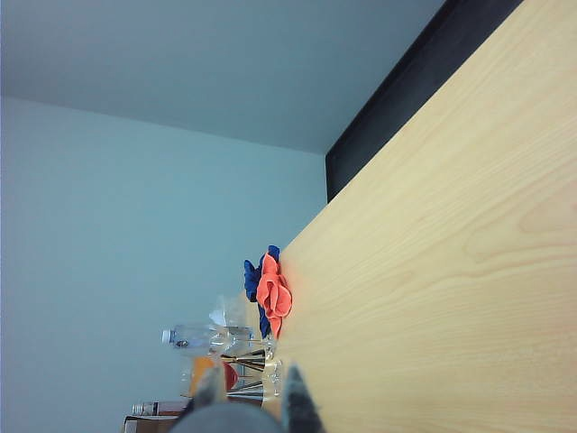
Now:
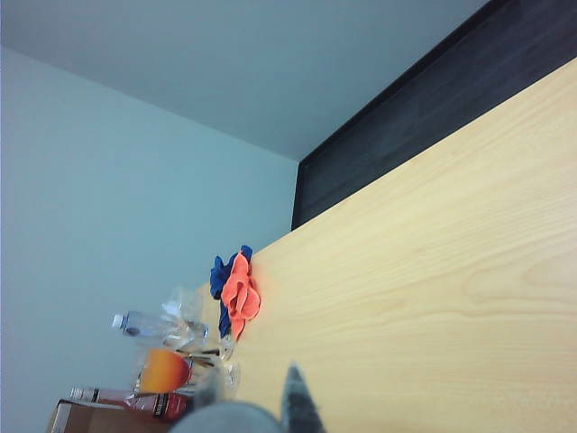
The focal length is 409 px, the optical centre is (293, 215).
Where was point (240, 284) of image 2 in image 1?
[270, 284]
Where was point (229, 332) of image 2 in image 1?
[269, 331]
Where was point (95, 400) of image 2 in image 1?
[155, 413]
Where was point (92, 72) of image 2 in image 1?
[113, 107]
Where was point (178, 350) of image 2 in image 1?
[222, 355]
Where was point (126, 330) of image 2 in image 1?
[176, 343]
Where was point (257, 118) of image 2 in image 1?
[275, 119]
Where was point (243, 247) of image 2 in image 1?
[270, 247]
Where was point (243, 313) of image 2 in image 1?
[278, 311]
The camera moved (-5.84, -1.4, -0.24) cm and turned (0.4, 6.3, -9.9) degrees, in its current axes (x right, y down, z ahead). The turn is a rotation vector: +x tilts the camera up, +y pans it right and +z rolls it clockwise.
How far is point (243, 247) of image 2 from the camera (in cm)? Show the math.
Match in image 1: (270, 247)
Lens distortion: small
Without the rotation = (270, 247) rotated by (-0.4, -6.3, 9.9) degrees = (219, 242)
Parallax in x = 219 − 243 = -24 px
Pixels from centre = 219 − 293 = -74 px
Depth = (focal length × move right − pixels from centre × move ahead) ÷ parallax = (409 × (-5.84) − (-74) × (-0.24)) ÷ (-24) = (-2388.56 − 17.76) ÷ (-24) = -2406.32 ÷ (-24) = 100.3 cm
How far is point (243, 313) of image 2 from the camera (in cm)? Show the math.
Match in image 1: (278, 311)
Lens distortion: small
Without the rotation = (278, 311) rotated by (-0.4, -6.3, 9.9) degrees = (216, 307)
Parallax in x = 216 − 243 = -27 px
Pixels from centre = 216 − 293 = -77 px
Depth = (focal length × move right − pixels from centre × move ahead) ÷ parallax = (409 × (-5.84) − (-77) × (-0.24)) ÷ (-27) = (-2388.56 − 18.48) ÷ (-27) = -2407.04 ÷ (-27) = 89.1 cm
